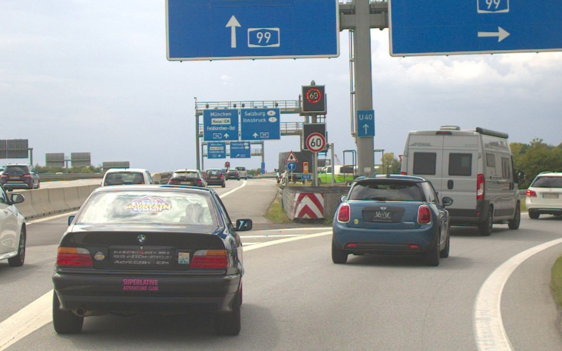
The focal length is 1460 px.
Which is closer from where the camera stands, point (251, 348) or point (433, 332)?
point (251, 348)

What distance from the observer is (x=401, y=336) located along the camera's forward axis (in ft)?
44.0

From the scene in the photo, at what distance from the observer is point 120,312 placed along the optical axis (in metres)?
12.2

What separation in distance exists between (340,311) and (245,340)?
9.93ft

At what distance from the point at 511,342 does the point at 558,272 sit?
9.47 m

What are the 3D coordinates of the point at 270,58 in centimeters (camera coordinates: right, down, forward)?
(-33, -389, 4878)

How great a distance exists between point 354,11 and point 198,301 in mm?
37020

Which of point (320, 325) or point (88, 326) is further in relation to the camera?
point (320, 325)

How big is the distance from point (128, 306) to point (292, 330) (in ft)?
7.30

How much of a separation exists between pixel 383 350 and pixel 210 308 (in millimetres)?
1505

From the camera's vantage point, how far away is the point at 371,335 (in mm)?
13376

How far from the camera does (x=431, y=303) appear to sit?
16711 millimetres

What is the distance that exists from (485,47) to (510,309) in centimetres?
3343

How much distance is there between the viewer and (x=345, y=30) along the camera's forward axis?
4868 centimetres

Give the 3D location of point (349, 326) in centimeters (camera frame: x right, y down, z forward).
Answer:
(66, 145, 1417)

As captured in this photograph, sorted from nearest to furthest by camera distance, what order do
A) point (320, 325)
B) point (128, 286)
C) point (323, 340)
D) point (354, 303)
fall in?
point (128, 286) → point (323, 340) → point (320, 325) → point (354, 303)

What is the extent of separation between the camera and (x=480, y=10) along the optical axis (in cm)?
4889

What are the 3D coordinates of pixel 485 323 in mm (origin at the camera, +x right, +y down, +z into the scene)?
(2047, 1468, 14646)

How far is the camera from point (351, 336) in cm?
1334

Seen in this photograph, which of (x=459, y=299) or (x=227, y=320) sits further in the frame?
(x=459, y=299)

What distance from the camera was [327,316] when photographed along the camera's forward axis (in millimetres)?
15183

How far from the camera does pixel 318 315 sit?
50.1ft

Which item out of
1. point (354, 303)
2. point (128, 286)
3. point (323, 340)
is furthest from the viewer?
point (354, 303)
